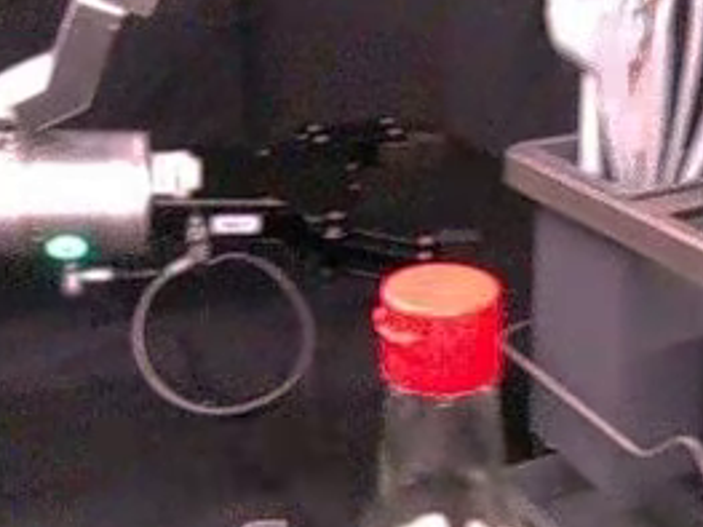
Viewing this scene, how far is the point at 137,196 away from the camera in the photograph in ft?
1.538

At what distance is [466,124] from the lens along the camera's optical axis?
1013 mm

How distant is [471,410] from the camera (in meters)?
0.256

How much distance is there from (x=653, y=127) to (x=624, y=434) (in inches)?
4.43

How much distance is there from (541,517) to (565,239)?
118 millimetres

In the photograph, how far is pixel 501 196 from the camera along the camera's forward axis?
2.701 feet

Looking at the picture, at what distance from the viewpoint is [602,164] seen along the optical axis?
38.1 cm

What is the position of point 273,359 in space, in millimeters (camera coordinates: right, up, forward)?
(-40, -51, 577)

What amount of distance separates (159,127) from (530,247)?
36.7cm

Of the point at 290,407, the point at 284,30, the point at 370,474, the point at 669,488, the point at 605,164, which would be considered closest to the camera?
the point at 605,164

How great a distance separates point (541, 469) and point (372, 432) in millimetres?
93

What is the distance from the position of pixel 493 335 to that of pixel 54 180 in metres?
0.268

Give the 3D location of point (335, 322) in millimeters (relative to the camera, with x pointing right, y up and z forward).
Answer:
(-8, -33, 618)

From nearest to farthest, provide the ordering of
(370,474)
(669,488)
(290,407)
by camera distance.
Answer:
(669,488) < (370,474) < (290,407)

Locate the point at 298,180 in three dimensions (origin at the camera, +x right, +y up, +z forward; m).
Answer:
(-0.024, 0.039, 0.496)

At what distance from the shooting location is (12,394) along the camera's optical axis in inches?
21.68

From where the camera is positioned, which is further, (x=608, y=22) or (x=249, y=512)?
(x=249, y=512)

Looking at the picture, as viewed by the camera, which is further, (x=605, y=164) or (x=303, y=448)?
(x=303, y=448)

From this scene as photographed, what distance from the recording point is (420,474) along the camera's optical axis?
261 mm

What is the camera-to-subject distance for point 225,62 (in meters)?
0.914

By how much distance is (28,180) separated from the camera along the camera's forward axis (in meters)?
0.459

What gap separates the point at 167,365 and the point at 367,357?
0.106m

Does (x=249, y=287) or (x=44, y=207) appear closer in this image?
(x=44, y=207)
